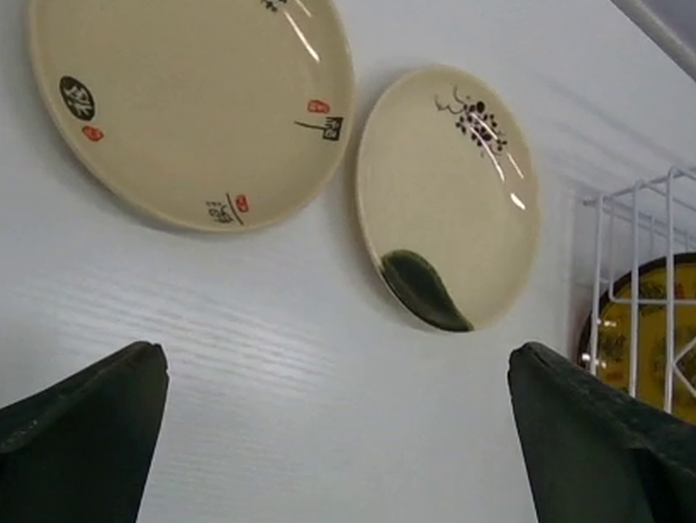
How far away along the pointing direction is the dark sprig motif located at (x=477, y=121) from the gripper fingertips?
Roughly 0.252 m ahead of the tips.
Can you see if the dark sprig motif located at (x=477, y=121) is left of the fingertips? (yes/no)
No
